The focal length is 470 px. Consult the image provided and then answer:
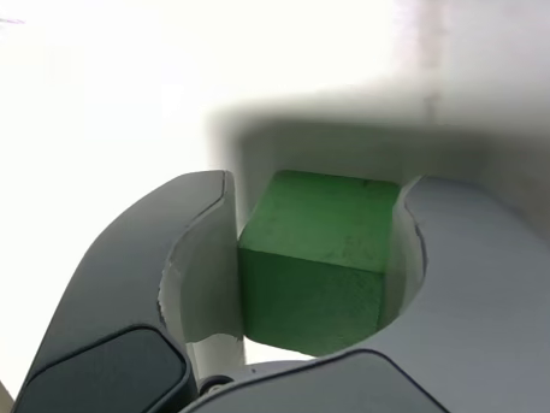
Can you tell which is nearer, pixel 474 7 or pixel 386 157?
pixel 474 7

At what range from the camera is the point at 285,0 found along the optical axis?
124mm

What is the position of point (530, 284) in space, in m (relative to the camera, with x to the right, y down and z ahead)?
(0.038, 0.012, 0.073)

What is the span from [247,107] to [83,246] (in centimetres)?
11.4

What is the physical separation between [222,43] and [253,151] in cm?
3.5

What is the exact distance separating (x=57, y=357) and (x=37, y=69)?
0.12m

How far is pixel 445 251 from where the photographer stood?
8.0 centimetres

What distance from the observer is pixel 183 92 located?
0.487 ft

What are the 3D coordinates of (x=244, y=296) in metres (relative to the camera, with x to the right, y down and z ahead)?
(-0.008, 0.024, 0.123)

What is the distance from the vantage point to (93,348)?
69 mm

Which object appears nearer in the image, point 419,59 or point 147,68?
point 419,59

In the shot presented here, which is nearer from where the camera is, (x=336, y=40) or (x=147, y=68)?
(x=336, y=40)

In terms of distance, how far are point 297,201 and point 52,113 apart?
0.10 meters

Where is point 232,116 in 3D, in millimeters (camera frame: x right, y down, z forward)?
(-14, -28, 149)

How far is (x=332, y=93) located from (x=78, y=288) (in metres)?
0.09

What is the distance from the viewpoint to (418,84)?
0.420ft

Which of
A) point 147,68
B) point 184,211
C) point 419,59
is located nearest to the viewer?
point 184,211

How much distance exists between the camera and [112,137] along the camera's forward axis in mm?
168

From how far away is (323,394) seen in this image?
5.8 centimetres

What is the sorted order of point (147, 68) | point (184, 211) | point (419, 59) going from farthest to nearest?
point (147, 68)
point (419, 59)
point (184, 211)

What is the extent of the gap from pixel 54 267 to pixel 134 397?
0.624 feet

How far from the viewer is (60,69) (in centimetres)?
15.6

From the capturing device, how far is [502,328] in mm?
66
